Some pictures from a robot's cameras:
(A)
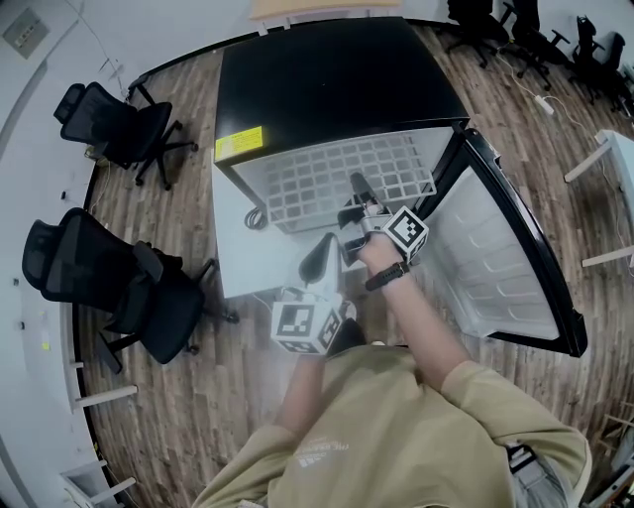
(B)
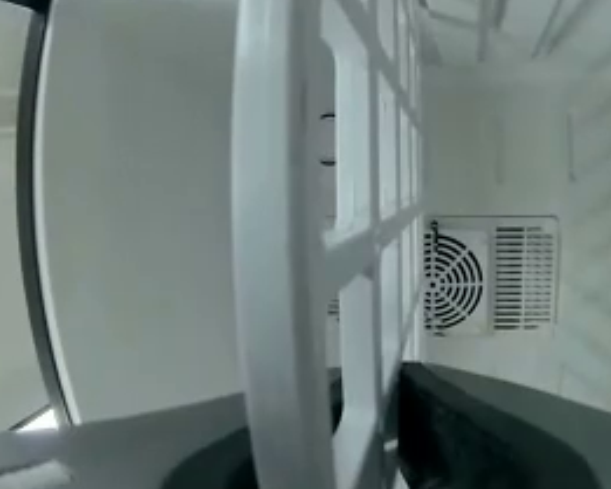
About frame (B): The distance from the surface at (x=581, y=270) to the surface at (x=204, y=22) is 0.321 m.
